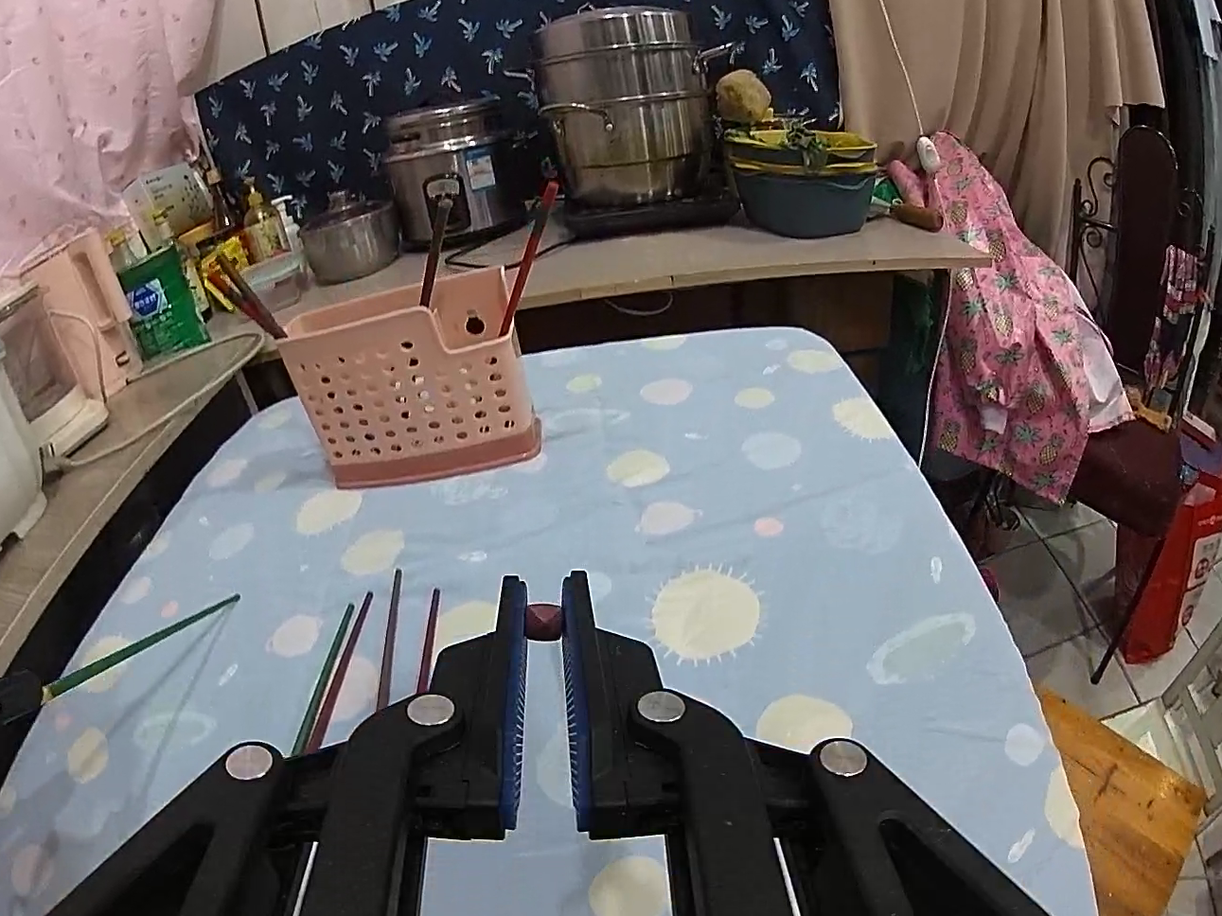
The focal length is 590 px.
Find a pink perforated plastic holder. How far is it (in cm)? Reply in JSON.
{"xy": [408, 393], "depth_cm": 44.0}
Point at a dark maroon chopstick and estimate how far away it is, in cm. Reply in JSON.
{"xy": [387, 662], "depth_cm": 32.5}
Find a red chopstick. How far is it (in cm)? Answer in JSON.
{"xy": [529, 252], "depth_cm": 38.9}
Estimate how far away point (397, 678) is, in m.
0.316
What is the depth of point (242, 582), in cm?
41.1
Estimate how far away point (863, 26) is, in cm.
78.7
